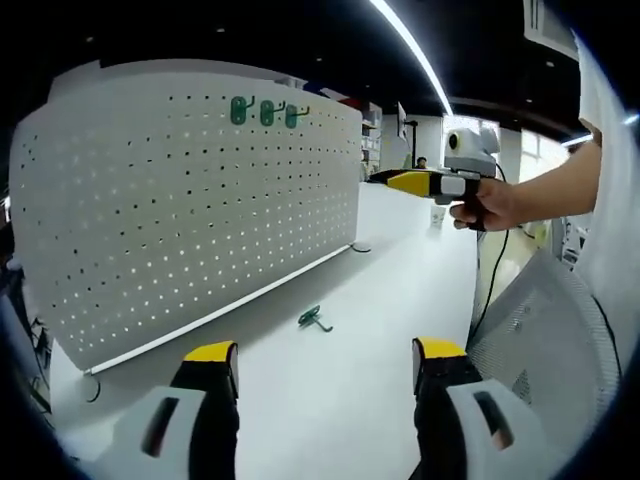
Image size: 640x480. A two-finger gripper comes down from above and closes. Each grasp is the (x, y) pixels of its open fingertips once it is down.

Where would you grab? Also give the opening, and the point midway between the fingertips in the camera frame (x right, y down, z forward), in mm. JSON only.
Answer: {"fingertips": [[301, 312], [316, 326]], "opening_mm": 41, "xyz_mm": [-22, 117, 318]}

